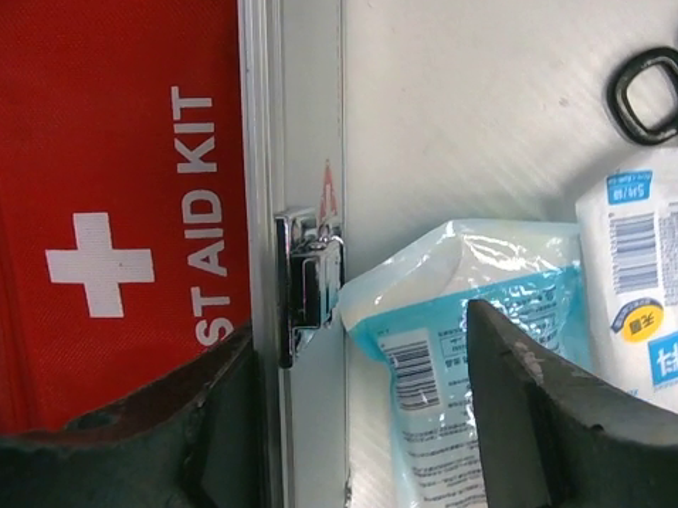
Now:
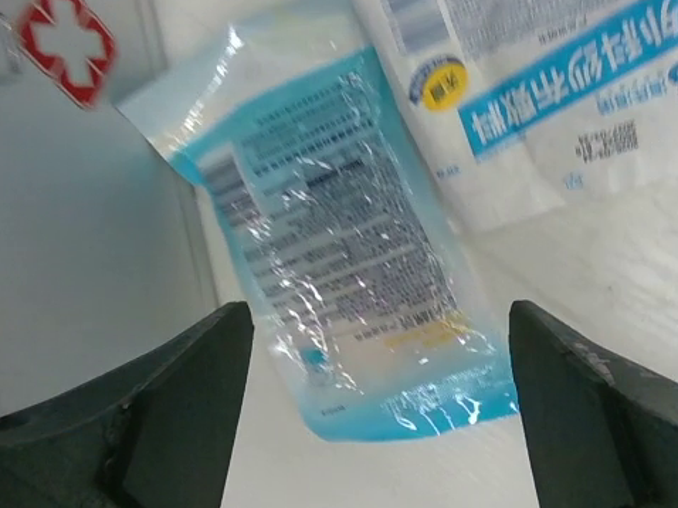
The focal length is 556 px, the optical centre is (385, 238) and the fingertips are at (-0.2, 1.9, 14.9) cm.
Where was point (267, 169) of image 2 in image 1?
[458, 362]
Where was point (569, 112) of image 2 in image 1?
out of view
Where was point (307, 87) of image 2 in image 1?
[508, 292]
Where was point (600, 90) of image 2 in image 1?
out of view
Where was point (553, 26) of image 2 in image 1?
out of view
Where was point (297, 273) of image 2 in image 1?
[455, 457]
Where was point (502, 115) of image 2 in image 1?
out of view
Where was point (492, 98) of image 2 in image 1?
out of view
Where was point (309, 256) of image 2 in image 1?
[472, 442]
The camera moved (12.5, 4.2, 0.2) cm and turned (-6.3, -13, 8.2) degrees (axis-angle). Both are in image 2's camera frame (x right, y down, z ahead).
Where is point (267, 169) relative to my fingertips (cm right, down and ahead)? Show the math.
Same point in image 1: (458, 362)
Lens distortion: small
With the camera's turn undone = (458, 362) rotated by (6.3, 13, -8.2) degrees = (604, 283)
Disparity in x = 604 - 267 = 337 px
Pixels from centre = 604 - 385 = 219 px
Depth = (focal length * move right - pixels from centre * move ahead) / disparity = (556 * 12.5 - 219 * 0.2) / 337 = (6950 - 43.8) / 337 = 6906.2 / 337 = 20.5 cm
Right of the camera = (x - centre x) * depth / focal length = (267 - 385) * 20.5 / 556 = -4.4 cm
Down from the camera = (y - centre y) * depth / focal length = (169 - 238) * 20.5 / 556 = -2.5 cm
From the fingertips = (right, down, depth) - fingertips = (-4.4, -2.5, 20.5) - (-0.2, 1.9, 14.9) = (-4.2, -4.4, 5.6) cm
Would closing now pinch that exact spot? no
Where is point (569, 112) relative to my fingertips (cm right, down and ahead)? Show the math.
Same point in image 1: out of view, so can't triangulate
Estimated depth: about 16.9 cm
Right of the camera = (x - centre x) * depth / focal length = (569 - 385) * 16.9 / 556 = 5.6 cm
Down from the camera = (y - centre y) * depth / focal length = (112 - 238) * 16.9 / 556 = -3.8 cm
From the fingertips = (right, down, depth) - fingertips = (5.6, -3.8, 16.9) - (-0.2, 1.9, 14.9) = (5.8, -5.7, 2.0) cm
Would closing now pinch that exact spot? no
